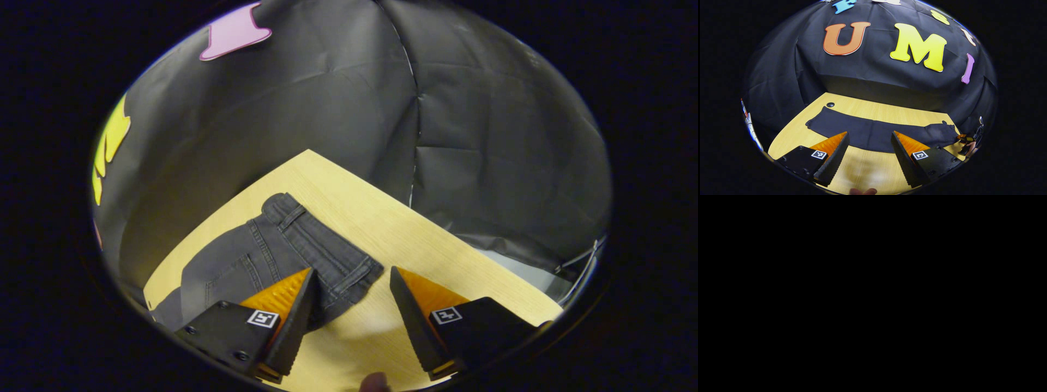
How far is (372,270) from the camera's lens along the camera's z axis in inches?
6.12

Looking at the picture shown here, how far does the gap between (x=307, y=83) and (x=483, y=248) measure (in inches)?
43.26

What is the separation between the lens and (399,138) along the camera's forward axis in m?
0.514

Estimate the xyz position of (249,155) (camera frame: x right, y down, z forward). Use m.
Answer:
(-0.236, -0.118, 0.350)

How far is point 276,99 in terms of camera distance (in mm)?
312

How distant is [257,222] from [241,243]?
45 mm

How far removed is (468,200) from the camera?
60.2 centimetres

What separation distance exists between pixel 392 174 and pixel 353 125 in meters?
0.252

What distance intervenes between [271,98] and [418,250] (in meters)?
0.426

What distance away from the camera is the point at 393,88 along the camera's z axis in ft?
1.304

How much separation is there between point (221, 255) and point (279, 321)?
208 mm

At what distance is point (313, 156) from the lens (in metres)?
0.396

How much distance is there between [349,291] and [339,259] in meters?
0.039

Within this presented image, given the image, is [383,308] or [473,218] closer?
[383,308]

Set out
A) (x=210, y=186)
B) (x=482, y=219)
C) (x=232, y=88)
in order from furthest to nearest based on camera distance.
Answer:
(x=482, y=219) > (x=210, y=186) > (x=232, y=88)

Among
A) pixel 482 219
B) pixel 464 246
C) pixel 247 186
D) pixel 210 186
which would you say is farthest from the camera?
pixel 482 219

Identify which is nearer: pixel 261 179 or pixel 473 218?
pixel 261 179

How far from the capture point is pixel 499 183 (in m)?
0.460

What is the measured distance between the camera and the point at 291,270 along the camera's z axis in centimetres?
17.2

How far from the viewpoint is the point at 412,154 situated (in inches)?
23.24

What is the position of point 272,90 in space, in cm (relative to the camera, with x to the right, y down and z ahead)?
(-17.5, -28.1, 28.7)

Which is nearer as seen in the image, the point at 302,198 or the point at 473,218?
the point at 302,198

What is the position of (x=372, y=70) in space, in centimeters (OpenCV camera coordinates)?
(6.1, -39.6, 34.1)
